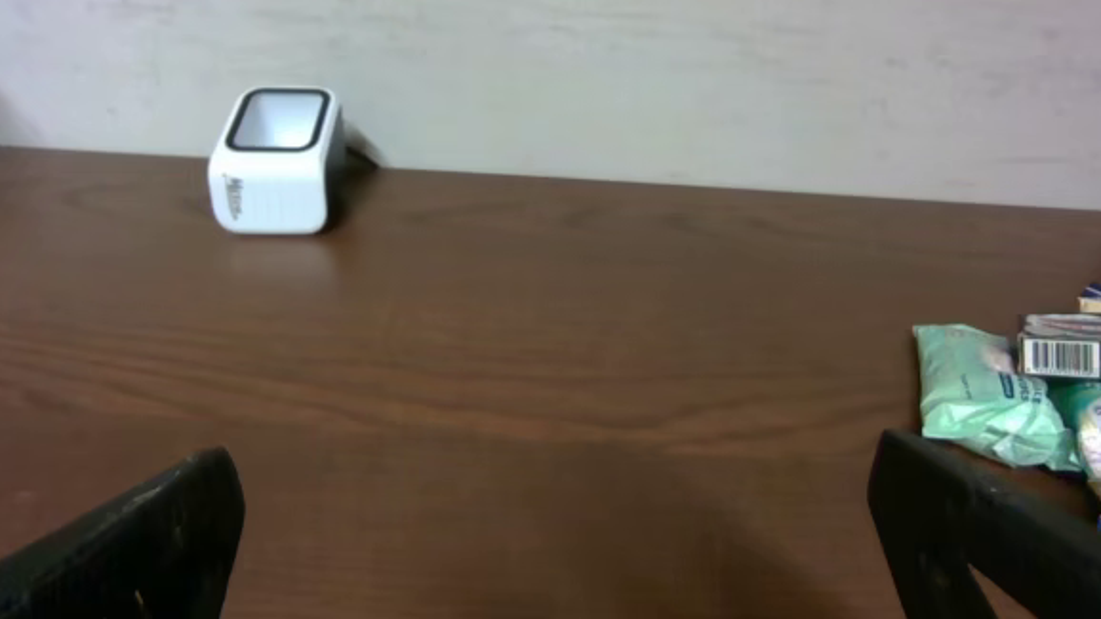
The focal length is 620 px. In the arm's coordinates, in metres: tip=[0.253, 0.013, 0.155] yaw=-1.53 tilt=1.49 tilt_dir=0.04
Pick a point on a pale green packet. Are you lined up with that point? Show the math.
Pale green packet: at (987, 406)
Where the gripper would land if lowered straight down: below the image
Error right in the image: about 0.232 m
Error up in the image: about 0.179 m
Image right, in the arm's axes = (cos(yaw), sin(yaw)) = (cos(-1.53), sin(-1.53)) = (0.041, -0.999)
Image up, in the arm's axes = (-sin(yaw), cos(yaw)) = (0.999, 0.041)
Move = error right * image right + error up * image up = 0.232 * (0.041, -0.999) + 0.179 * (0.999, 0.041) = (0.188, -0.224) m
Target = tip + move = (0.253, 0.013) + (0.188, -0.224) = (0.441, -0.211) m
Length of the move = sqrt(0.188^2 + (-0.224)^2) = 0.292 m
Lined up (within 0.02 m)? 0.292 >= 0.02, so no
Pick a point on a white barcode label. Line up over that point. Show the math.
White barcode label: at (1054, 359)
Where the gripper would land if lowered straight down: below the image
Error right in the image: about 0.275 m
Error up in the image: about 0.200 m
Image right, in the arm's axes = (cos(yaw), sin(yaw)) = (cos(-1.53), sin(-1.53)) = (0.041, -0.999)
Image up, in the arm's axes = (-sin(yaw), cos(yaw)) = (0.999, 0.041)
Move = error right * image right + error up * image up = 0.275 * (0.041, -0.999) + 0.200 * (0.999, 0.041) = (0.211, -0.267) m
Target = tip + move = (0.253, 0.013) + (0.211, -0.267) = (0.464, -0.254) m
Length of the move = sqrt(0.211^2 + (-0.267)^2) = 0.340 m
Lined up before the move (within 0.02 m)? 0.340 >= 0.02, so no
